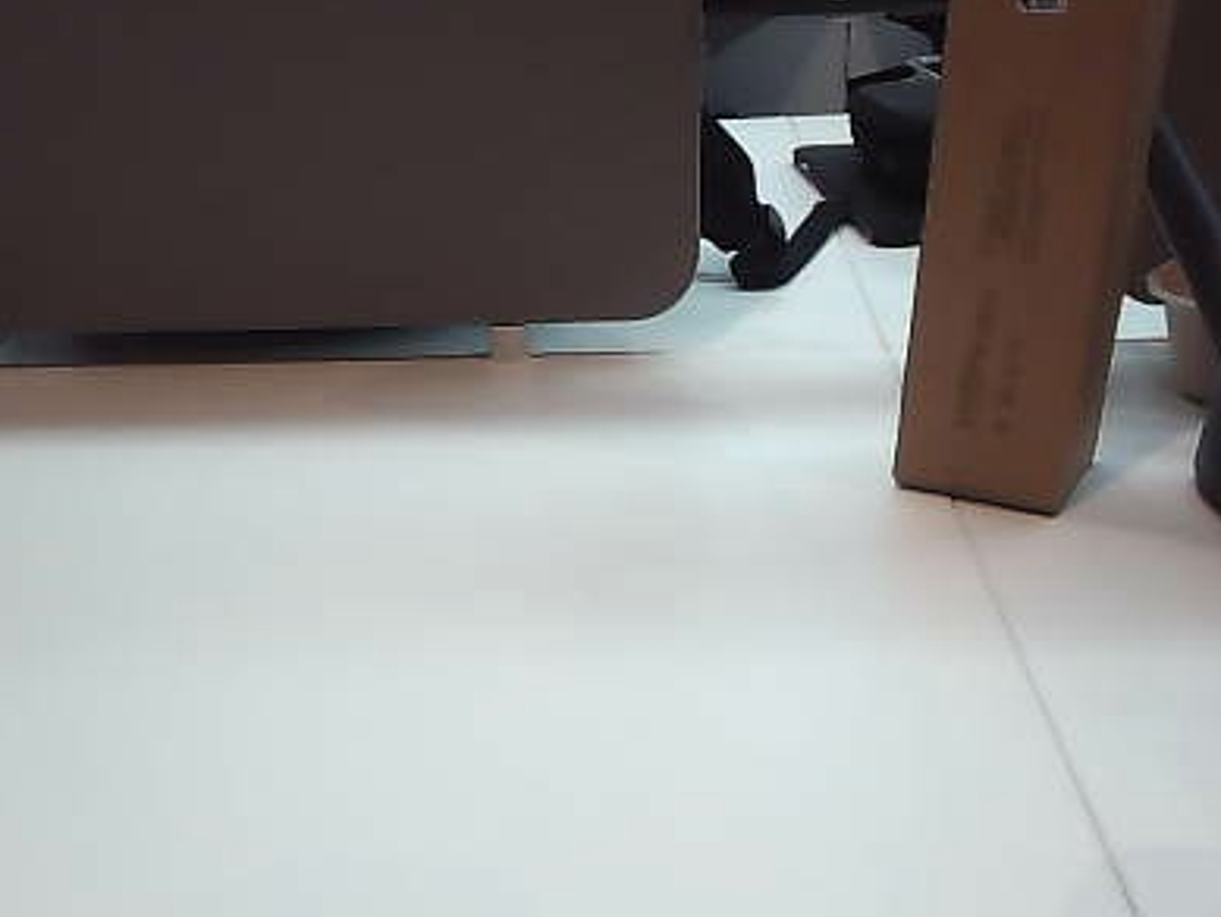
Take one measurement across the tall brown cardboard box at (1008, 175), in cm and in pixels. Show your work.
Physical size ≈ 7.8 cm
Opposite edges: (931, 166), (1146, 192)
Size in the image = √((1146 − 931)² + (192 − 166)²) = 217 px
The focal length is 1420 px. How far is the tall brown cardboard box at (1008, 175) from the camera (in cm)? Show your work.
Depth = focal length × physical size ÷ size in the image = 1420 × 7.8 ÷ 217 = 51.0 cm
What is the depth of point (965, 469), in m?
0.581
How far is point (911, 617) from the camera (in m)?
0.498
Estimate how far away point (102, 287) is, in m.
0.759
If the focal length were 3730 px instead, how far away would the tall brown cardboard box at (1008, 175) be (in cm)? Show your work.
Depth = focal length × physical size ÷ size in the image = 3730 × 7.8 ÷ 217 = 134.1 cm
